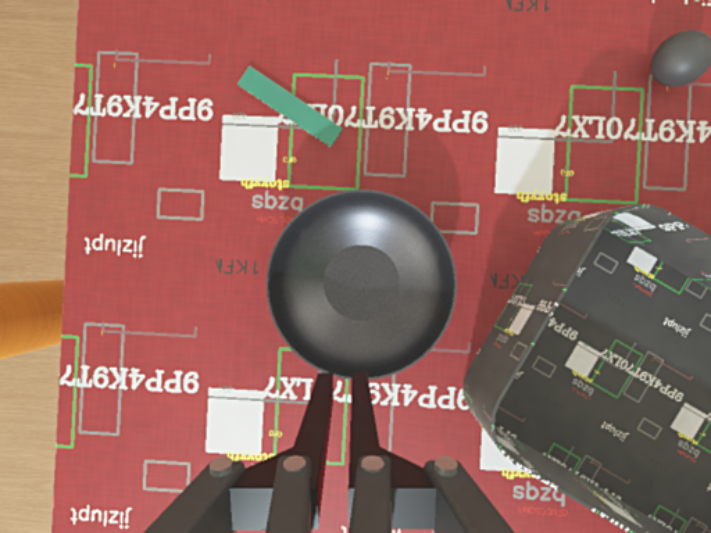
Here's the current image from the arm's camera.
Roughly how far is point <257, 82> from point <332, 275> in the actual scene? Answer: Approximately 187 mm
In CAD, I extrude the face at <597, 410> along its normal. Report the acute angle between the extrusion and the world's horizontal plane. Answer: Approximately 90 degrees
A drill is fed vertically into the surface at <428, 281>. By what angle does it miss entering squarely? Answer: Approximately 36 degrees
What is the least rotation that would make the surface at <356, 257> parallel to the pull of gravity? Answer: Approximately 90 degrees
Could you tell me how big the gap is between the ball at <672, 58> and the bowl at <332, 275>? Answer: Approximately 232 mm
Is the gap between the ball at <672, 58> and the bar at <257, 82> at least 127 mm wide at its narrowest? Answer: Yes
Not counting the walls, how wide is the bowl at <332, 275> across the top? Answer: Approximately 148 mm
